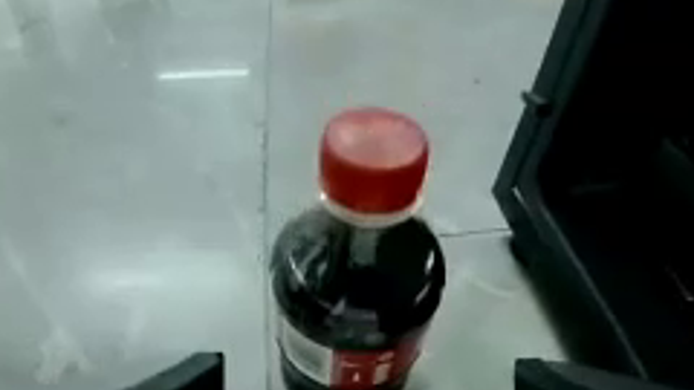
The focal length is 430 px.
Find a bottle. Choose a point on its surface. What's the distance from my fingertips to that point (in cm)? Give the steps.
Where the fingertips would meet: at (348, 349), depth ≈ 10.7 cm
Bottle: at (360, 270), depth ≈ 14.9 cm
Forward = object depth − fingertip depth = 14.9 − 10.7 = 4.2 cm
Right of the fingertips ≈ 0.1 cm
Down from the fingertips ≈ -0.9 cm
Distance = √(forward² + right² + down²) = √(4.2² + 0.1² + (-0.9)²) = 4.3 cm
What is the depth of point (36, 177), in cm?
29.2
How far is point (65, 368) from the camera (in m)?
0.193
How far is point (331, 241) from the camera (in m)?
0.151
